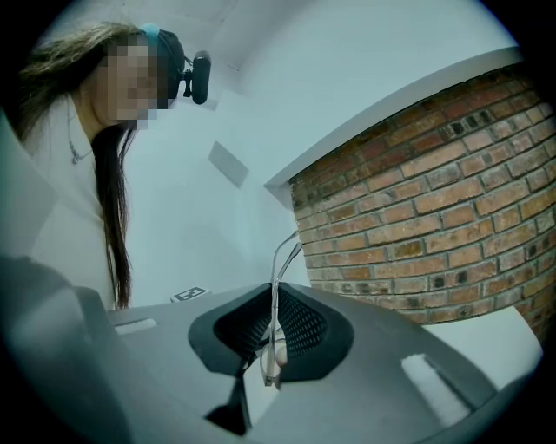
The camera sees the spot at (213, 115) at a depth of 69.0 cm.
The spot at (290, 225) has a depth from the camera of 65.4 cm.
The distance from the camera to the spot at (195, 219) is 51.5 cm.
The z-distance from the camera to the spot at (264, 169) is 59.1 cm.
